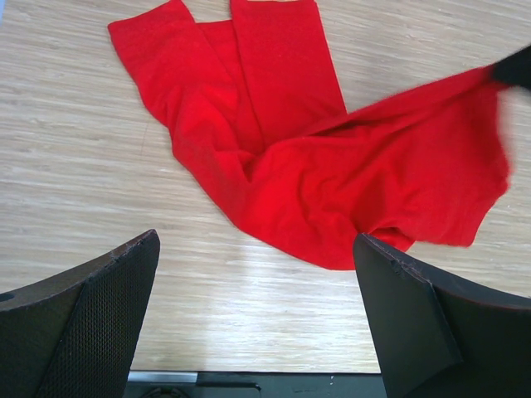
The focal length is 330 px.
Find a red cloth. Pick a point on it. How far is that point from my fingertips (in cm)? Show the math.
Where the fingertips would meet: pixel (258, 240), depth: about 14.9 cm
Red cloth: pixel (307, 176), depth: about 38.4 cm
Ahead = object depth - fingertip depth = 38.4 - 14.9 = 23.5 cm
Right of the fingertips: about 5.2 cm
Down from the fingertips: about -4.7 cm
Total distance = sqrt(ahead^2 + right^2 + down^2) = sqrt(23.5^2 + 5.2^2 + (-4.7)^2) = 24.5 cm
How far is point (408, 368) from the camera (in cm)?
9.9
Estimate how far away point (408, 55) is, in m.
0.46
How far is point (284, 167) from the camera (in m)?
0.38
